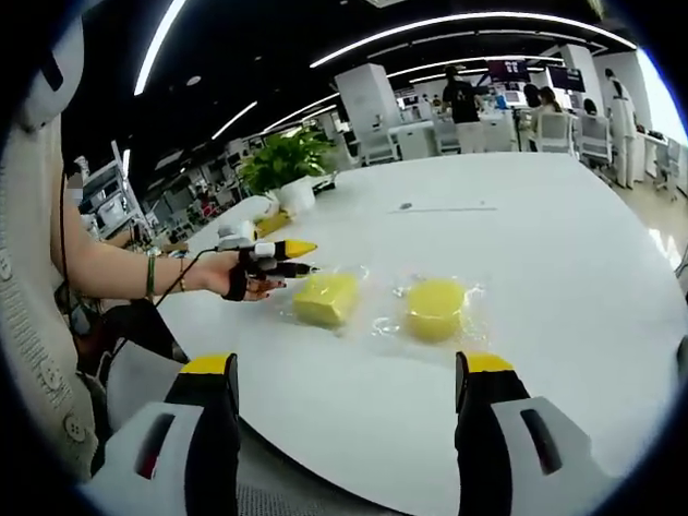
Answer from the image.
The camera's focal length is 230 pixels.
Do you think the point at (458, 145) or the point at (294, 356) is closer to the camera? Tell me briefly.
Looks like the point at (294, 356).
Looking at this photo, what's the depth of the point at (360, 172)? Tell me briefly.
1146 mm, roughly.
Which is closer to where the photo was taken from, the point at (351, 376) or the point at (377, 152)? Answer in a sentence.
The point at (351, 376) is nearer the lens.
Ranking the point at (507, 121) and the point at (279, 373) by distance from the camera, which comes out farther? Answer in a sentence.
It's the point at (507, 121).
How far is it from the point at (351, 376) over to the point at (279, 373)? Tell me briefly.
Looks like 109 mm.
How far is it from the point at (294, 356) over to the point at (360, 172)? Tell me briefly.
Around 1034 mm.
